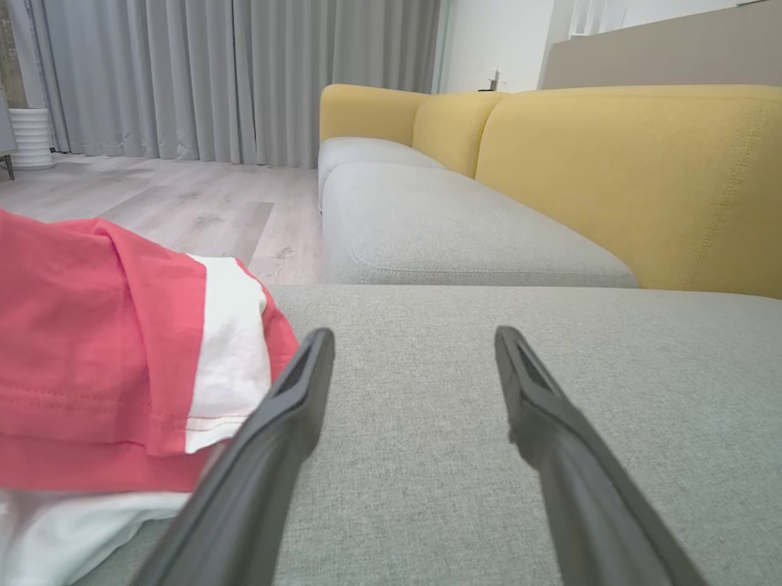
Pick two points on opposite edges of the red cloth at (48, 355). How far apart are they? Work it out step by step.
True size ≈ 11.4 cm
Edges: (48, 224), (48, 489)
Size in pixels = 489 - 224 = 265 px
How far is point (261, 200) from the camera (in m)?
2.249
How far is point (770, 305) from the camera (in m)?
0.559
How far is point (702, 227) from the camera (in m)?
0.686
